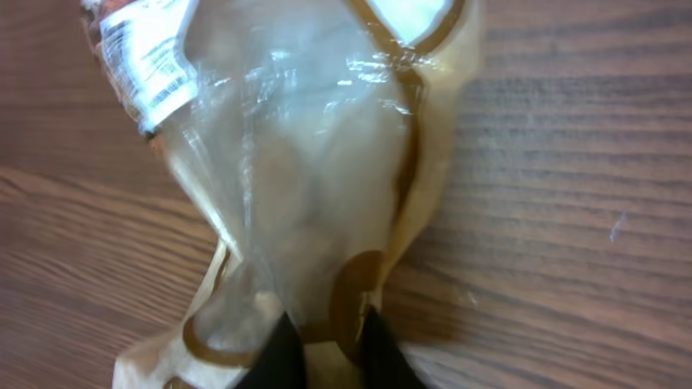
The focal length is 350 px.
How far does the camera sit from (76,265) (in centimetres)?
21.2

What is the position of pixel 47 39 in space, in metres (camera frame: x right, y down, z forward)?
(-0.178, -0.092, 0.209)

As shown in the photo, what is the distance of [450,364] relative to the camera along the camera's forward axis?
161 millimetres

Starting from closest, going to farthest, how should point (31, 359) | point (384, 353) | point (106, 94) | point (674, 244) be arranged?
point (384, 353) → point (674, 244) → point (106, 94) → point (31, 359)

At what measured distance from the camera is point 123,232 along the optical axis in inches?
7.95

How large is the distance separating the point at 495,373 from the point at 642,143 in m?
0.115

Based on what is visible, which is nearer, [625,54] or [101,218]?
[625,54]

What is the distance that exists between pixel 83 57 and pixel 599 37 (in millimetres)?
264

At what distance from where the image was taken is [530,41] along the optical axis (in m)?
0.148

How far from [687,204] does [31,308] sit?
35.2 cm

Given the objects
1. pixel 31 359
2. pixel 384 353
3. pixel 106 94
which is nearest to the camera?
pixel 384 353

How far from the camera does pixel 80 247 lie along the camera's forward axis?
21.0 cm

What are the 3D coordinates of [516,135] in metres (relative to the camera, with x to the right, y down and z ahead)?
(0.075, -0.025, 0.151)

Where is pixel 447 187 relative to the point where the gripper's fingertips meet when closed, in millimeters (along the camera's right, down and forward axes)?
(47, -37, 64)

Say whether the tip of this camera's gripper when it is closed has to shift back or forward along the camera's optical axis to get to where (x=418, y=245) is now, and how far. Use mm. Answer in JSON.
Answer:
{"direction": "forward", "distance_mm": 68}

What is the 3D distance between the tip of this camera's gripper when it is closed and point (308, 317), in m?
0.017

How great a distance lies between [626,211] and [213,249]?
19.2 centimetres

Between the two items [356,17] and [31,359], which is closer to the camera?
[356,17]

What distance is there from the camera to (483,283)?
0.513 ft

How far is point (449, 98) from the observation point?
0.153 m

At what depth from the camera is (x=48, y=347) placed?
0.221 m

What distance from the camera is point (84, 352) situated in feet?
0.701

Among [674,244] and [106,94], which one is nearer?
[674,244]

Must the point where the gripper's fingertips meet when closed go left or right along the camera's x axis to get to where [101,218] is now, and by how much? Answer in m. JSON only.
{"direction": "left", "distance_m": 0.143}

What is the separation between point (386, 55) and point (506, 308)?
12.3 cm

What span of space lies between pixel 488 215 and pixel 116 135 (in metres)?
0.205

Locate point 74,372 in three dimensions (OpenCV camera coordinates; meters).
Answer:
(-0.167, 0.112, 0.216)
